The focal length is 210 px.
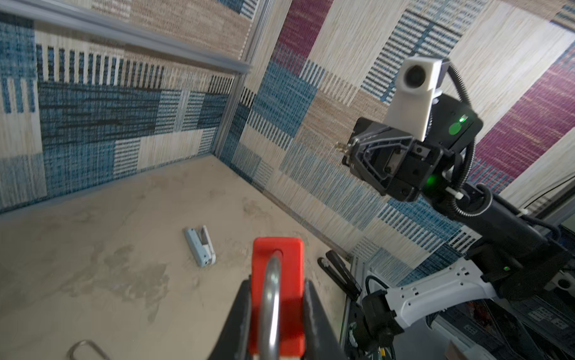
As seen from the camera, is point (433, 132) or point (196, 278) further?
point (196, 278)

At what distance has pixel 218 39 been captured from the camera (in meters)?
0.64

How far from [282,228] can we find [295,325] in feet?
2.36

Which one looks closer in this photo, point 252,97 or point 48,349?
point 48,349

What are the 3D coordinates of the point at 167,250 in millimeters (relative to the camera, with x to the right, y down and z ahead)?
(-293, 158, 507)

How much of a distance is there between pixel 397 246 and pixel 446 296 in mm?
347

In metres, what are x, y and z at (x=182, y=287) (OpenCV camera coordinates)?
(-0.232, 0.220, 0.463)

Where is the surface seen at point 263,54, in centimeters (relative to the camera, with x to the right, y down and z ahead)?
(-9.1, -44.1, 77.1)

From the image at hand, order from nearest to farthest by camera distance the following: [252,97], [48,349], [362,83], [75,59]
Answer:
[48,349] → [75,59] → [362,83] → [252,97]

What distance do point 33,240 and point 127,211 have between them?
0.533 feet

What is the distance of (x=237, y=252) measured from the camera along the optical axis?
603 millimetres

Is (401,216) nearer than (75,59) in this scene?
No

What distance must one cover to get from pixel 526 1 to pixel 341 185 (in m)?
0.62

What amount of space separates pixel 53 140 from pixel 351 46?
31.46 inches

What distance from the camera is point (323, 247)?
80.8 centimetres

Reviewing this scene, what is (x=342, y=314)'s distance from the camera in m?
0.62

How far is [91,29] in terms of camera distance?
1.112 feet

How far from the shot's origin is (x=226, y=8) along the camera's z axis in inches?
23.58

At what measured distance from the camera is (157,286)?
44.1cm

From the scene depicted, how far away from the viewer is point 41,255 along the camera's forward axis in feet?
1.25

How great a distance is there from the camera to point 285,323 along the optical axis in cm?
7.9

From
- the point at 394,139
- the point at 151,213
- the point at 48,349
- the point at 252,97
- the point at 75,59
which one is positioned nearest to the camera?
the point at 394,139

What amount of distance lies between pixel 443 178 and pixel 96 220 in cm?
69.2
